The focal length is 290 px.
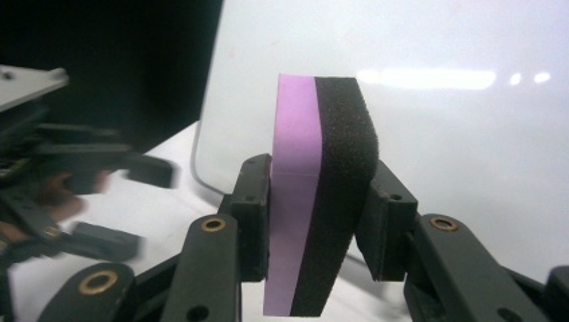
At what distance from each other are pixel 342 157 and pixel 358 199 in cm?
1.5

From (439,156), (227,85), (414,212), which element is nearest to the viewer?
(414,212)

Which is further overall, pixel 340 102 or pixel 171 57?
pixel 171 57

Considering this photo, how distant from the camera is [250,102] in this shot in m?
0.320

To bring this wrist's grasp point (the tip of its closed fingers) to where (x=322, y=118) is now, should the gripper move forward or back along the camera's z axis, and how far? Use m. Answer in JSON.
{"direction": "back", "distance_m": 0.026}

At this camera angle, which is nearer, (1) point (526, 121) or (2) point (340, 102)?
(2) point (340, 102)

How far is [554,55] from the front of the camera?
0.158 meters

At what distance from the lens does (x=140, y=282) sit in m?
0.061

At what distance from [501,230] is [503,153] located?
4.4 centimetres

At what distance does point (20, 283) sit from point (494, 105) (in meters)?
0.494

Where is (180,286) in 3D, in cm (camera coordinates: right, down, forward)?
(-1.8, 2.2, 5.1)

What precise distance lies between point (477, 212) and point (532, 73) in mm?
85

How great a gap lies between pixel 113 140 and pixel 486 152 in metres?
0.276

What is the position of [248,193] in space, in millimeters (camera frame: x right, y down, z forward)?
(-10, 9, 80)

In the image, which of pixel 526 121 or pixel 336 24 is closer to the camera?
pixel 526 121

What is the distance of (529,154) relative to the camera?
6.36 inches

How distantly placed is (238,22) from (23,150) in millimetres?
249

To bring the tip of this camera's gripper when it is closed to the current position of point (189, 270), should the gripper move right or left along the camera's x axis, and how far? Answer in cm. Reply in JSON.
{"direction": "left", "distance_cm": 2.7}

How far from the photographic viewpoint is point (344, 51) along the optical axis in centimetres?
24.6

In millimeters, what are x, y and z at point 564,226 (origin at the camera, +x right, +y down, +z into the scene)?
(145, 34, 150)

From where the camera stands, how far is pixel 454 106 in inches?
7.41

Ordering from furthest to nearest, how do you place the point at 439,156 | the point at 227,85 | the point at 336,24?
the point at 227,85 → the point at 336,24 → the point at 439,156

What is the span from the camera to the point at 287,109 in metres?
0.090

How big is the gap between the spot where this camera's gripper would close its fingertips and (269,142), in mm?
187

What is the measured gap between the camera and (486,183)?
0.173 m

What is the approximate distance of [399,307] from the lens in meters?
0.200

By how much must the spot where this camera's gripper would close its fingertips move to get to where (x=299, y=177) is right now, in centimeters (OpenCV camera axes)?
(-0.4, -0.2, -3.0)
